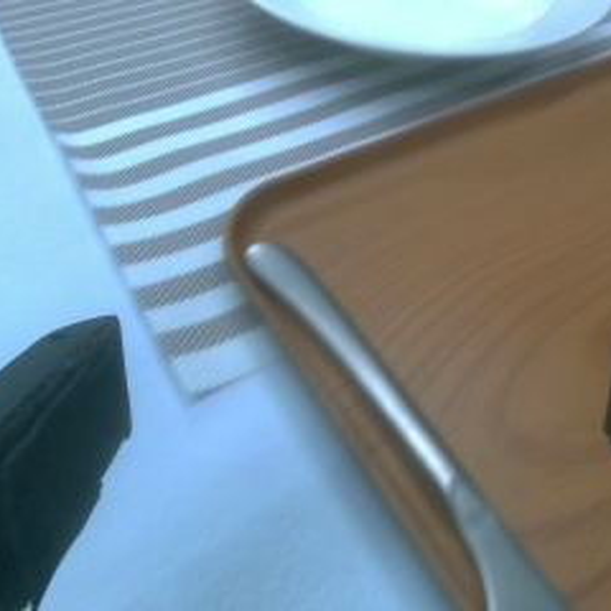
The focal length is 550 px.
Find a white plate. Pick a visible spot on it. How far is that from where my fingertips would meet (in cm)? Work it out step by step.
Where the fingertips would meet: pixel (358, 342), depth ~ 11.4 cm
White plate: pixel (431, 29), depth ~ 30.4 cm
Forward = object depth - fingertip depth = 30.4 - 11.4 = 19.0 cm
Right of the fingertips ~ 5.7 cm
Down from the fingertips ~ -16.1 cm
Distance = sqrt(forward**2 + right**2 + down**2) = sqrt(19.0**2 + 5.7**2 + (-16.1)**2) = 25.5 cm
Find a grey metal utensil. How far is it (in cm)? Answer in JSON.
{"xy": [276, 266], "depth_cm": 19.9}
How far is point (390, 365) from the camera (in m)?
0.181
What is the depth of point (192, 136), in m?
0.250
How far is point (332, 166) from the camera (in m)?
0.225
